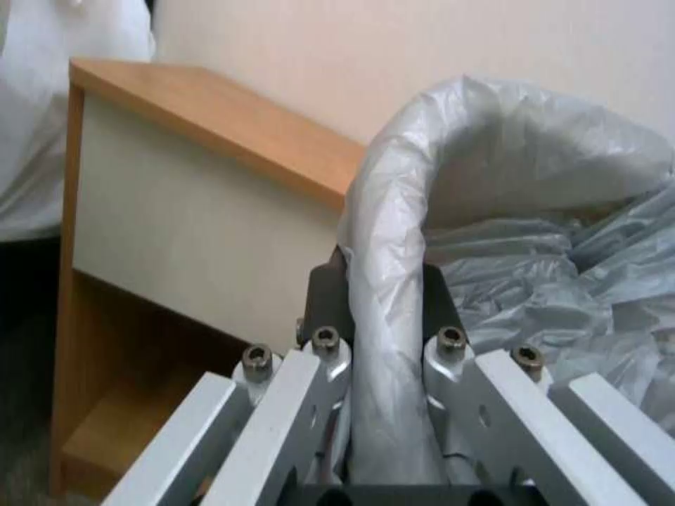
Which is closer: the surface at (x=124, y=109), the surface at (x=249, y=22)?
The surface at (x=124, y=109)
Measure the surface at (x=99, y=277) to the surface at (x=122, y=173), straight line.
0.097 m
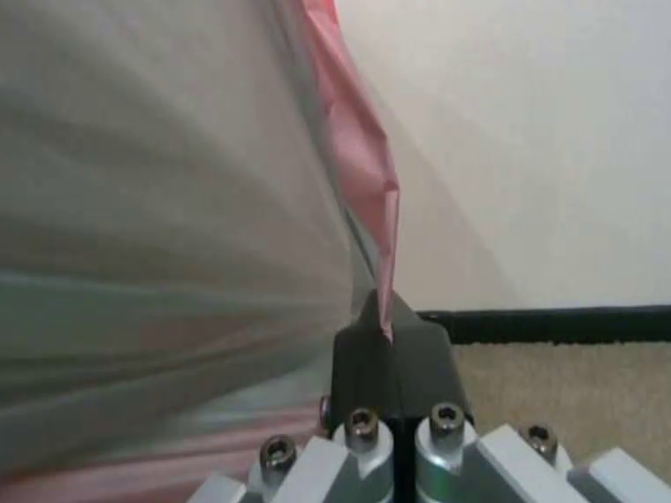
Measure the surface at (x=455, y=298) to the surface at (x=552, y=384), straight line.
0.184 m
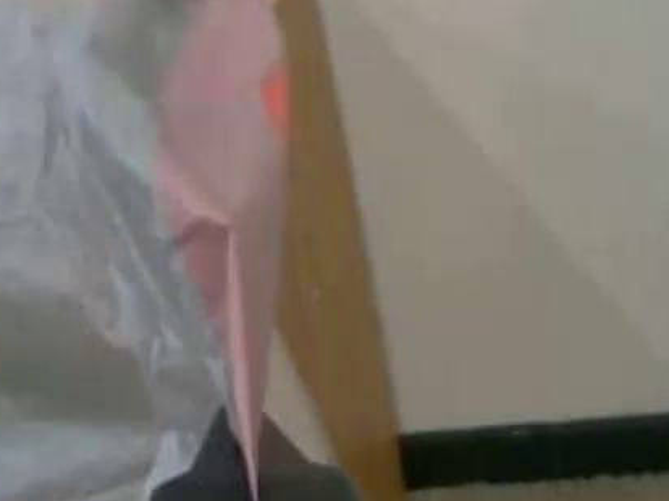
Measure the surface at (x=427, y=303) to the surface at (x=516, y=332), straight line.
0.085 m
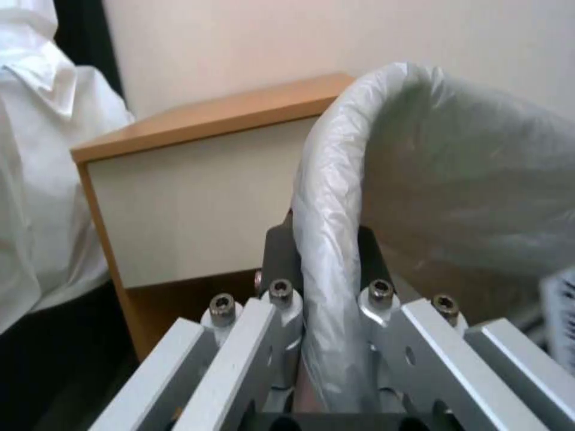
Measure the surface at (x=560, y=91) to the surface at (x=236, y=75), straight line.
0.718 m
